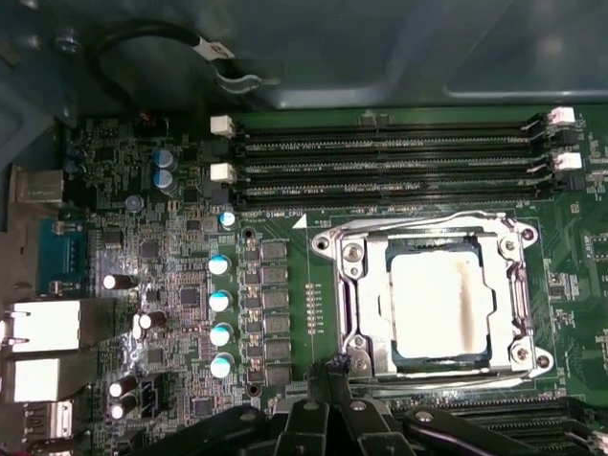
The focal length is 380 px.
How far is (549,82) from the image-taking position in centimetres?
16.8

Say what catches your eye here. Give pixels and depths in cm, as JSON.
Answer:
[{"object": "cpu", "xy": [439, 303], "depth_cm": 16.0}]

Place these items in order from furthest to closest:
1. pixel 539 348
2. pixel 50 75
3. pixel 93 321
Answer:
1. pixel 539 348
2. pixel 93 321
3. pixel 50 75

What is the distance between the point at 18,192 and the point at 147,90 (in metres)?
0.062

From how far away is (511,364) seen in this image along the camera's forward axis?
0.524 ft

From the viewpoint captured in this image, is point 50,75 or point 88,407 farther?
point 88,407

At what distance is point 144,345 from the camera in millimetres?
160

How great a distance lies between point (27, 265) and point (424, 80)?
0.177 m

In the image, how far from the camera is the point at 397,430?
0.089m

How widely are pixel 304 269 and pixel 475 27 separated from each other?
111 millimetres

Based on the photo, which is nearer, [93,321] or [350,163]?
[93,321]

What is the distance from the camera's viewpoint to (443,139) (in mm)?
177

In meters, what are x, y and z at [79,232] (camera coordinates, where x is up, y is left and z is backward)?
(-0.002, 0.098, -0.164)

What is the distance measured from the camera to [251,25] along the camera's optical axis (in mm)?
126

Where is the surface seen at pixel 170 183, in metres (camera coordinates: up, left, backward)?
(0.019, 0.057, -0.162)

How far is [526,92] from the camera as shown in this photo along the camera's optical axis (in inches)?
6.89

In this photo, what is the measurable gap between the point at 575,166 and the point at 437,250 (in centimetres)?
6.9

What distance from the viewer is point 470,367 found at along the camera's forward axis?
0.159 meters
